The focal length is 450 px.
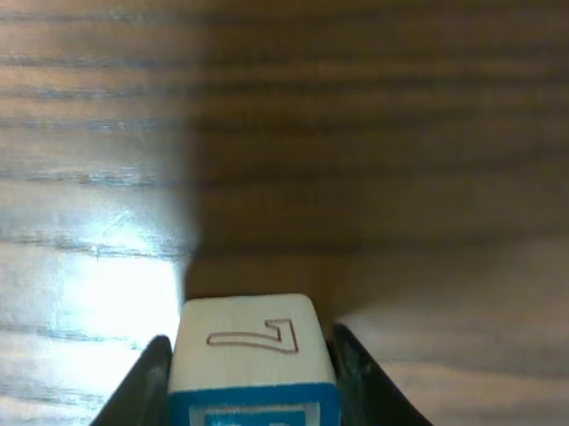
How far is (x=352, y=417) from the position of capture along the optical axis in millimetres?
74

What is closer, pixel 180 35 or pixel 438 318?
pixel 180 35

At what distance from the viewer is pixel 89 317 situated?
0.345 feet

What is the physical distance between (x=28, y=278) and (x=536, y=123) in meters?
0.117

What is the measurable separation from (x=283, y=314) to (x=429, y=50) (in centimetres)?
6.2

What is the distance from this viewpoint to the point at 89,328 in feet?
0.348

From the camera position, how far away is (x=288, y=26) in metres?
0.087

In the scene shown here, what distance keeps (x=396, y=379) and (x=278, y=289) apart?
39 mm

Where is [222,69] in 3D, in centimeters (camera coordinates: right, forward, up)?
(-1.3, 8.9, 2.9)

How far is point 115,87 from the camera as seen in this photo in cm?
8.9

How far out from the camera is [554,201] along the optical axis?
10.2 centimetres

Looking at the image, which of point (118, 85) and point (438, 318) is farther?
point (438, 318)

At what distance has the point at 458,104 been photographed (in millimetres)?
94

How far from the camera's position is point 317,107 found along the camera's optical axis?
9.2 centimetres

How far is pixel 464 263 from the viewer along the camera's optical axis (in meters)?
0.106

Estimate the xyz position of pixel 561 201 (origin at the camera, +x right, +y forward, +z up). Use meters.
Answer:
(0.059, 0.102, 0.003)

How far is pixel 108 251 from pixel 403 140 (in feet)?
0.227

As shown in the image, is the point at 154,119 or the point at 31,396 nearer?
the point at 154,119

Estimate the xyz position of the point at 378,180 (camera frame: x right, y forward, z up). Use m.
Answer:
(0.020, 0.098, 0.007)

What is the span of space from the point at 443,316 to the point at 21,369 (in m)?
0.106

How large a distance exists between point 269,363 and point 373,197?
0.041 meters
